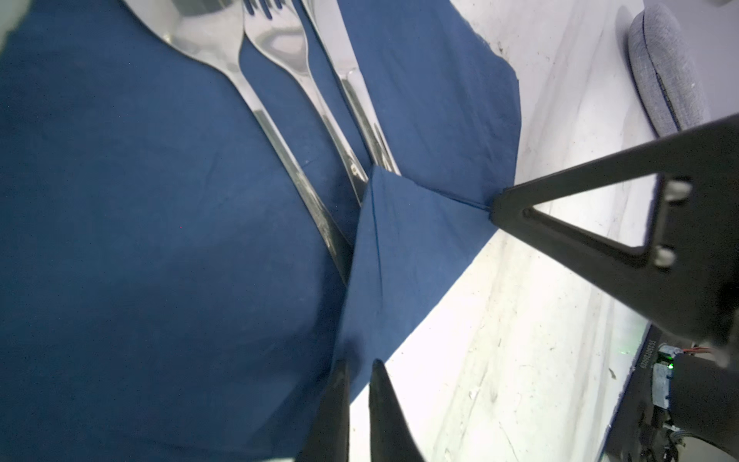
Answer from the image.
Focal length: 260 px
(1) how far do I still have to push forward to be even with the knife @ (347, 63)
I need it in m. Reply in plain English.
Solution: Only counting the approach direction, the knife @ (347, 63) is forward of the fingertip plane by 0.065 m.
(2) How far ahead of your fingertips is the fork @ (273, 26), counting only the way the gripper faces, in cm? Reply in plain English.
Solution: Along where the gripper points, the separation between its tips and the fork @ (273, 26) is 5.7 cm.
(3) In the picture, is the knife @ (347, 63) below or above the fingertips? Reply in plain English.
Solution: In the picture, the knife @ (347, 63) is above the fingertips.
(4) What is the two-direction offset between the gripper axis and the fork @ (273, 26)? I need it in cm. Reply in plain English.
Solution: Aligning the claw with the fork @ (273, 26) in the tool frame takes 3.2 cm to the left and 10.7 cm up.
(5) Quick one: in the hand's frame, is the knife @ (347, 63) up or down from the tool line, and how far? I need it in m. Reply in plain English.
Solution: The TCP, moving up or down in the tool frame to center on the knife @ (347, 63), needs to go 0.096 m up.
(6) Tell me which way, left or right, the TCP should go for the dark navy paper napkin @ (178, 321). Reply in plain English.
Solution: With the gripper as reference, the dark navy paper napkin @ (178, 321) sits to the left.
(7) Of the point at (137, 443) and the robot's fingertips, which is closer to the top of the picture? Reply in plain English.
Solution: The robot's fingertips are nearer the top of the picture than the point at (137, 443).
